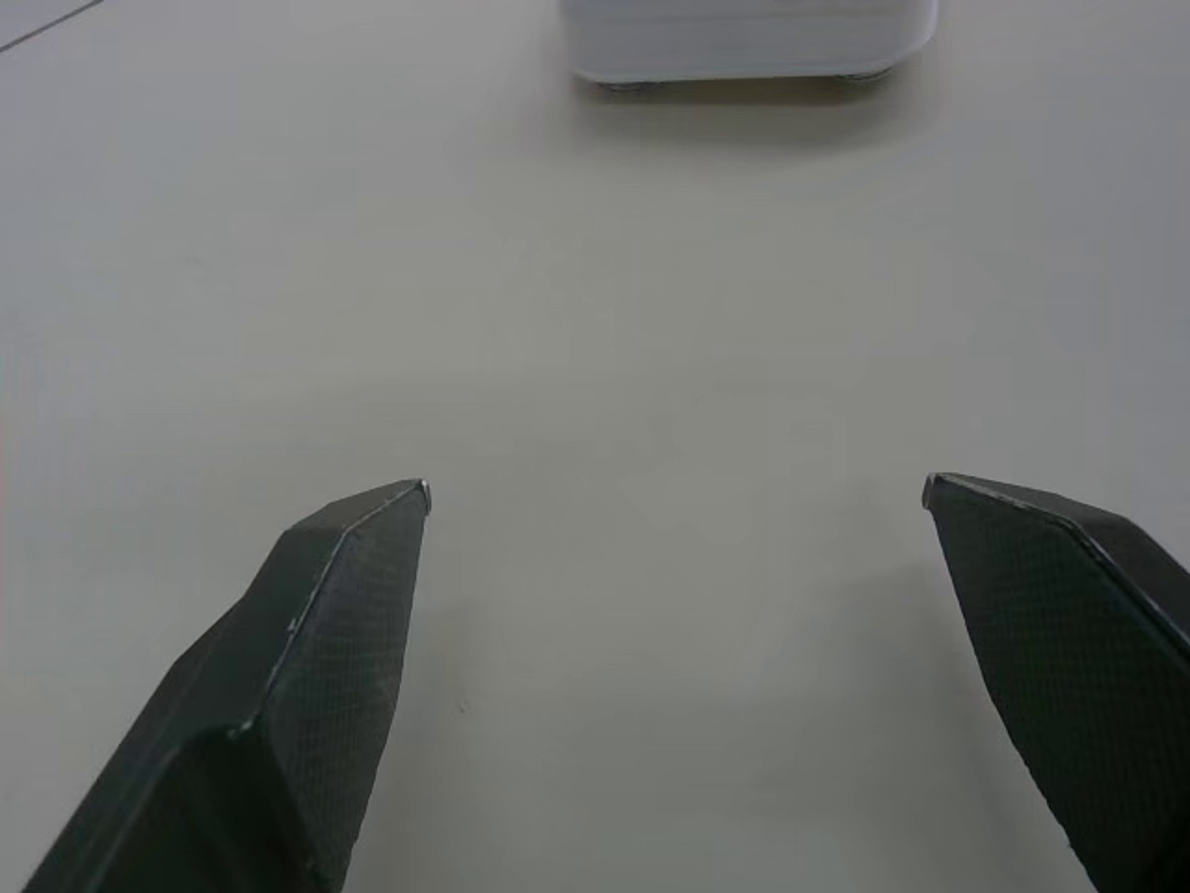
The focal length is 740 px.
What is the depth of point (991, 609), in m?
0.09
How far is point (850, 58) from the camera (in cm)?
15.2
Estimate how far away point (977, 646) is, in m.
0.09
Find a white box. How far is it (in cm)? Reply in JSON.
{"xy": [625, 41], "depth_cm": 15.9}
